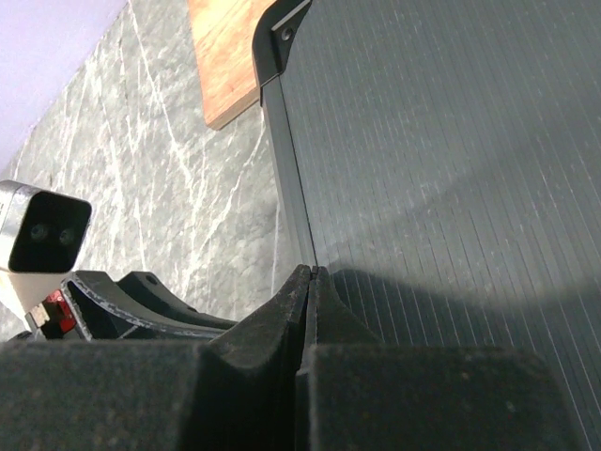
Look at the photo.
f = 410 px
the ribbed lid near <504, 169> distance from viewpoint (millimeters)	115
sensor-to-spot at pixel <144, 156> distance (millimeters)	458
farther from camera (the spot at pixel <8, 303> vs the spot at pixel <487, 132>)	spot at pixel <8, 303>
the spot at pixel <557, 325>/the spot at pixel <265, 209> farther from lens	spot at pixel <265, 209>
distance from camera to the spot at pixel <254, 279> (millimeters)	322
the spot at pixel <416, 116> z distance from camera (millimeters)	136
